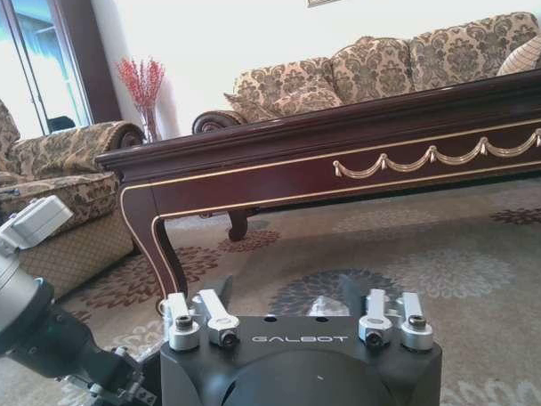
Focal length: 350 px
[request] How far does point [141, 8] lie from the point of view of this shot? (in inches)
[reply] Looks like 113.9 inches.
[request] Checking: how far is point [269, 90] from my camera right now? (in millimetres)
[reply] 2538 millimetres.
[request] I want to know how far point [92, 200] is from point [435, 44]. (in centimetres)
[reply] I get 226.6 centimetres.
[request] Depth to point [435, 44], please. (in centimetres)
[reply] 228.8 centimetres from the camera.
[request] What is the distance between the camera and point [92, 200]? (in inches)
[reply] Its depth is about 53.3 inches.
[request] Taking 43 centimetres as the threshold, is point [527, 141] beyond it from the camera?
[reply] Yep.
